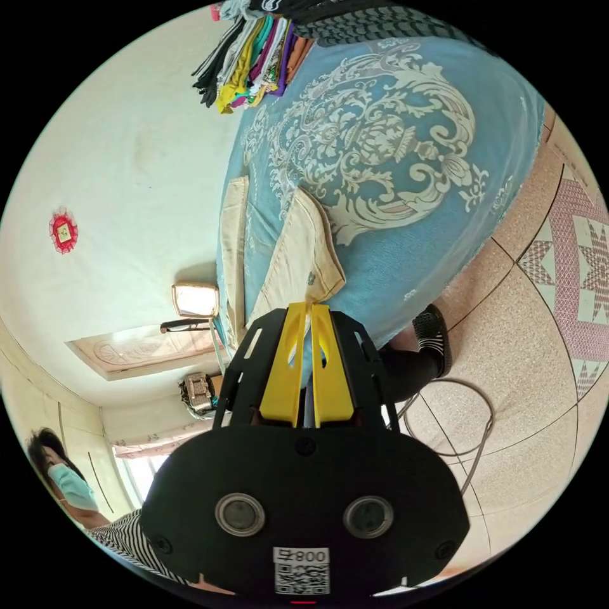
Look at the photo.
Operator: What's the spatial distance between the dark slipper at pixel (434, 339) and the patterned blue cover at pixel (392, 158) in inches? Just the number.
Robot: 23.9
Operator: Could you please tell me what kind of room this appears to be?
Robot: A bedroom, it seems.
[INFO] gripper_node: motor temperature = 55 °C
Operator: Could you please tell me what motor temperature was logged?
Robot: The logged motor temperature was 55 °C.
Operator: What distance is the dark slipper at pixel (434, 339) from the camera at in inches? Just the number.
Robot: 20.9
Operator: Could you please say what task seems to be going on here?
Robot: Someone seems to be using the gripper to handle or fold a beige garment.
Operator: Camera-to-patterned blue cover at pixel (392, 158) range in inches? Just the number.
Robot: 5.0
Operator: Is the surface at (349, 291) more in the foreground than the surface at (372, 250)? (yes/no)
Robot: No
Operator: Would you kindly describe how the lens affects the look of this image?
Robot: It is a circular fisheye view with strong distortion and black corners.
